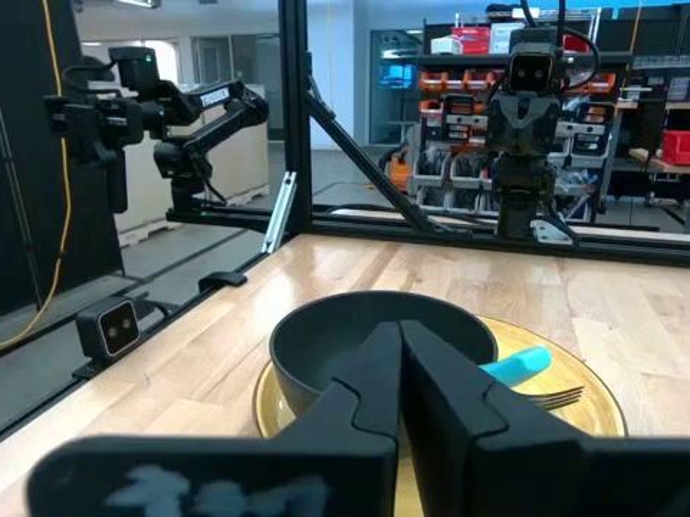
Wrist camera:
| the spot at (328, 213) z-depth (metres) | 0.9 |
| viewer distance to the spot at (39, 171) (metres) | 2.3 |
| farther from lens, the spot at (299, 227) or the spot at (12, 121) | spot at (12, 121) |
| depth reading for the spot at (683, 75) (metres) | 3.1 |
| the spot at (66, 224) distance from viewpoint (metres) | 2.4 |
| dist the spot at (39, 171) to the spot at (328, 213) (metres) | 2.1 |
